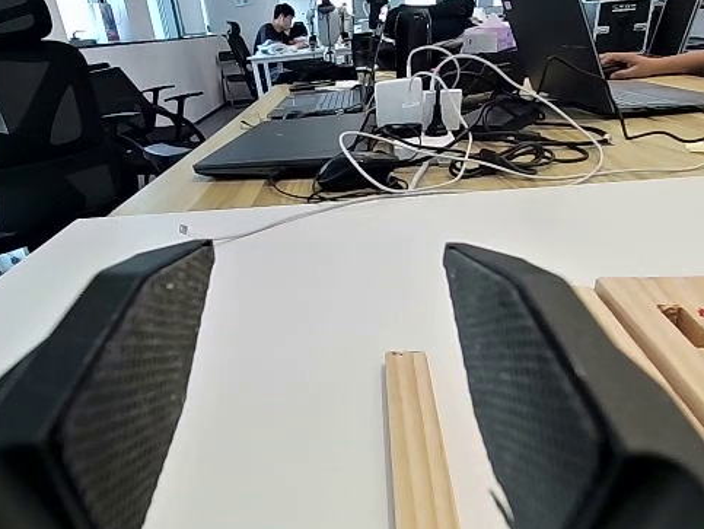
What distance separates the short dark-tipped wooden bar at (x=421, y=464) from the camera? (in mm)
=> 198 millimeters
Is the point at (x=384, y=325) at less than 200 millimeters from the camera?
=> no
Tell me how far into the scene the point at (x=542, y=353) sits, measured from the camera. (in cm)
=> 6.4 centimeters
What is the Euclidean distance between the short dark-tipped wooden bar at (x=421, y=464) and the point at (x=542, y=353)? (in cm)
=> 15.3 centimeters
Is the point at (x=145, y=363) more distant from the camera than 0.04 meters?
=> yes
